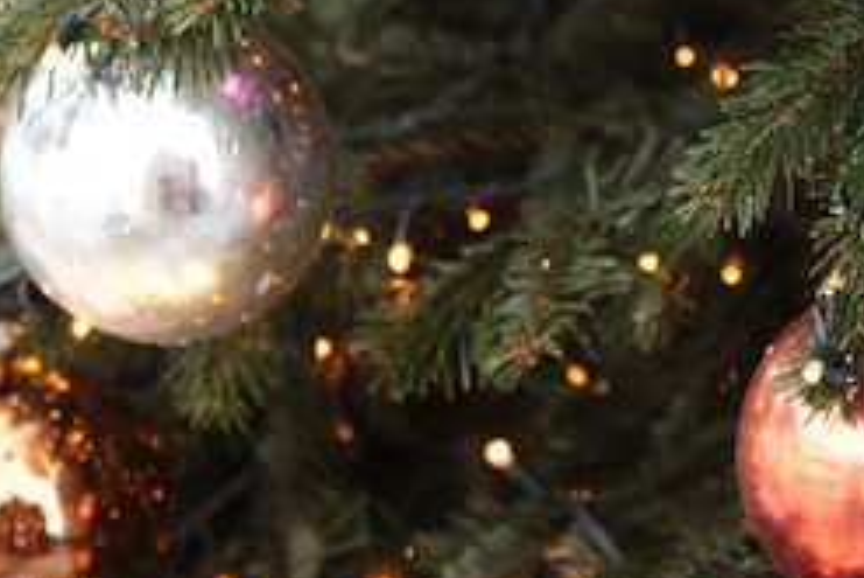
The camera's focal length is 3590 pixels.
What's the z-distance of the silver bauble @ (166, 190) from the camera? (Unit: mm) 867 mm
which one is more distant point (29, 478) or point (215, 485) Point (215, 485)
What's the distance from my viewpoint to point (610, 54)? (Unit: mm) 1169 mm
